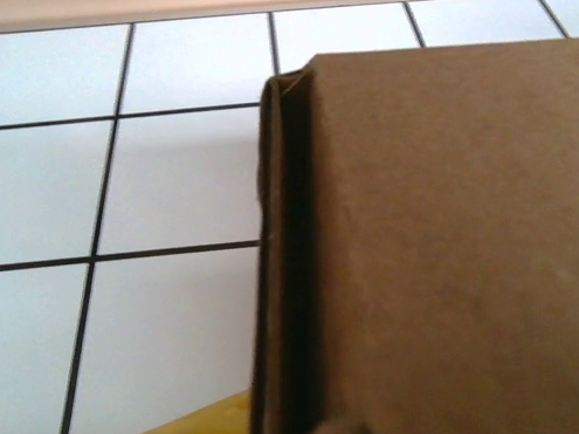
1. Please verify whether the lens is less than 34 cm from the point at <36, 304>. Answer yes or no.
Yes.
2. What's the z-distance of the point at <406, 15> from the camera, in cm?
About 33.3 cm.
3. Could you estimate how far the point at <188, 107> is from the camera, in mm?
About 287 mm.
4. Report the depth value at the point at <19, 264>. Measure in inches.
About 9.0 in.
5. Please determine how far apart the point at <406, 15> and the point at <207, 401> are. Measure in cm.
About 28.9 cm.
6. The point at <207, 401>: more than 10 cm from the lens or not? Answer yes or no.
Yes.
